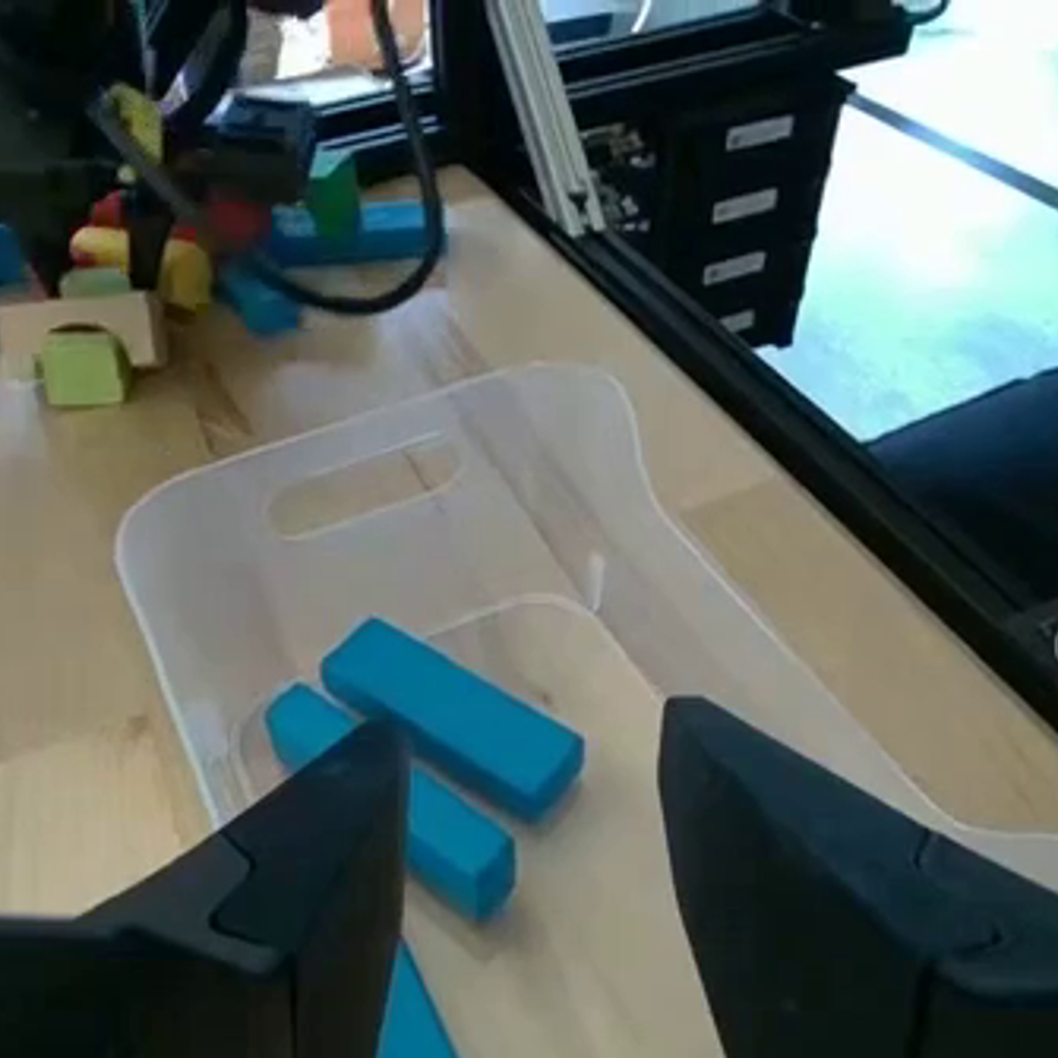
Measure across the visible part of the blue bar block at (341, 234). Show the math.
Real span ≈ 7.4 cm
Endpoints: (266, 240), (423, 229)
Span in the image = √((423 - 266)² + (240 - 229)²) = 157 px
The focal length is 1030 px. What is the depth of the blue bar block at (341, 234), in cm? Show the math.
Depth = focal length · real span / span in the image = 1030 · 7.4 / 157 = 48.5 cm
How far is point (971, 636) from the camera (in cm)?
30.7
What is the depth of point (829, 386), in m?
1.58
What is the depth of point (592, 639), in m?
0.32
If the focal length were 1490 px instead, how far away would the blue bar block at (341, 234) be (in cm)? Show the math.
Depth = focal length · real span / span in the image = 1490 · 7.4 / 157 = 70.2 cm
